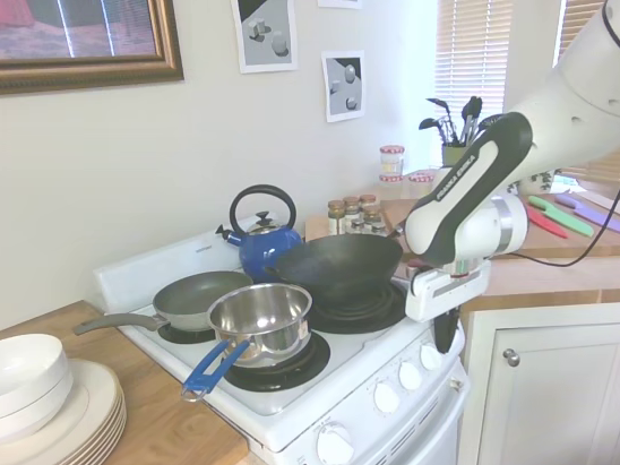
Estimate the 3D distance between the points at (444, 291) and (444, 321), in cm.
6.8
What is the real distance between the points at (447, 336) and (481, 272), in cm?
13.4
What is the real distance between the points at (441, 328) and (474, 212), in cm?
31.6
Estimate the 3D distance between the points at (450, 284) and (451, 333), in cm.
10.8
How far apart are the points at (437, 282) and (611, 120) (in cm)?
36.4
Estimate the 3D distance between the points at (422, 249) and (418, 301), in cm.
13.8
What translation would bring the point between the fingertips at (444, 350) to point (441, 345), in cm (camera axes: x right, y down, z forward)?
-0.8, -1.1, -1.2
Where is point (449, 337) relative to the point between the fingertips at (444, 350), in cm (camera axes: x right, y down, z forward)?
0.4, -2.7, -2.0
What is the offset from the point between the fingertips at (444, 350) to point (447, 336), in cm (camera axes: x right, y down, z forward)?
-0.2, -3.1, -2.5
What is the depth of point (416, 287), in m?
0.73
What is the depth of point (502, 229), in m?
0.62
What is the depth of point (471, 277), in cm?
80.5
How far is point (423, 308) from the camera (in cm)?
73.7
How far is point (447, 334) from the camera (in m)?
0.81
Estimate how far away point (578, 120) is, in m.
0.45
